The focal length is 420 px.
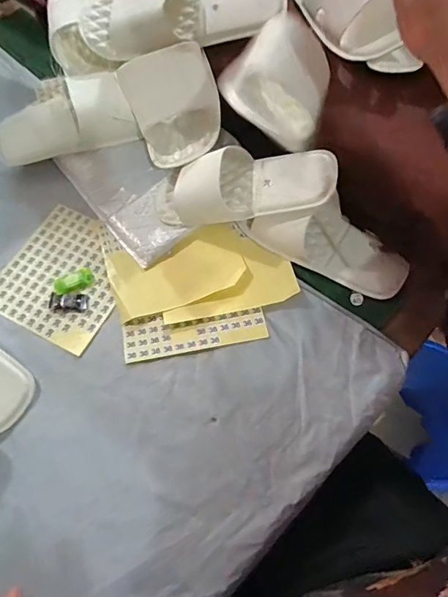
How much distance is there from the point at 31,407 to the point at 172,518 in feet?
0.641

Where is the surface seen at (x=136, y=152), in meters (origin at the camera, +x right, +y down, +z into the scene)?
(-0.123, -0.205, 0.582)

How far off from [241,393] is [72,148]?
1.345ft

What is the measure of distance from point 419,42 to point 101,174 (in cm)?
42.6

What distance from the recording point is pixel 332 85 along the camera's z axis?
1.743 ft

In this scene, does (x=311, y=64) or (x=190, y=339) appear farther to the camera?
(x=190, y=339)

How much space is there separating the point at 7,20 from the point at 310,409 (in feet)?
2.866

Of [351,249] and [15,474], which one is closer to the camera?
[15,474]

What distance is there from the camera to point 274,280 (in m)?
0.520

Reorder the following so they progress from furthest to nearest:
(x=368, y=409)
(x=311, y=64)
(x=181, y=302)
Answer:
1. (x=181, y=302)
2. (x=368, y=409)
3. (x=311, y=64)

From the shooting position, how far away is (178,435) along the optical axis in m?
0.442

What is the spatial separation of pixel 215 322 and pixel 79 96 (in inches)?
13.59

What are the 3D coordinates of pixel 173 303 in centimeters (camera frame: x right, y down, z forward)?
(-6.1, 0.6, 51.0)

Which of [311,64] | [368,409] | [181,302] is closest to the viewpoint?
[311,64]

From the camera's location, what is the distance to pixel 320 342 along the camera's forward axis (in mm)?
490

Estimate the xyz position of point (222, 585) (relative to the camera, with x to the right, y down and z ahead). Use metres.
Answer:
(-0.002, 0.275, 0.400)

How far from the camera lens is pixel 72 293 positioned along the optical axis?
1.703 ft

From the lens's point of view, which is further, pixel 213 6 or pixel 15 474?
pixel 213 6

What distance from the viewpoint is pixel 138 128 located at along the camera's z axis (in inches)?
21.76

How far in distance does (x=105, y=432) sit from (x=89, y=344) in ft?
0.339

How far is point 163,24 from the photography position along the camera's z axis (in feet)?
1.687

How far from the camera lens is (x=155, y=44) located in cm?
53.3

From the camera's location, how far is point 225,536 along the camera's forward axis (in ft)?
1.338
